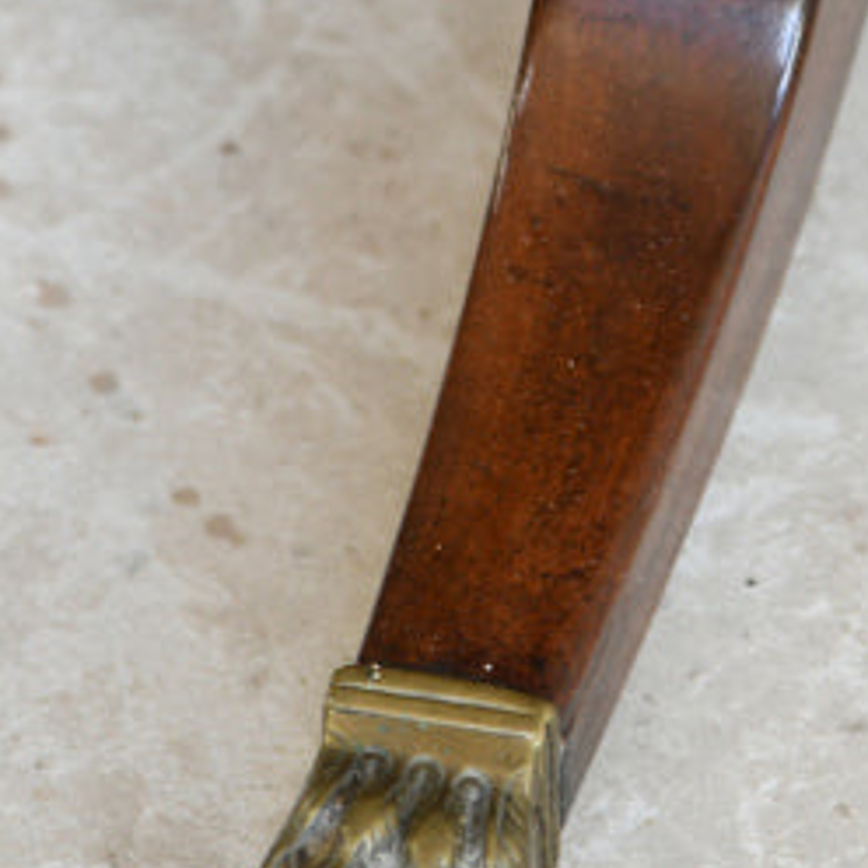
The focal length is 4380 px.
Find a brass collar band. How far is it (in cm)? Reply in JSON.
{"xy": [456, 736], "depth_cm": 76.1}
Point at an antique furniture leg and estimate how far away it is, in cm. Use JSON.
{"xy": [565, 299], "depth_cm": 80.1}
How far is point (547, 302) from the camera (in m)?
0.80
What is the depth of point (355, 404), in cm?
89.5
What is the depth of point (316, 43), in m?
0.96
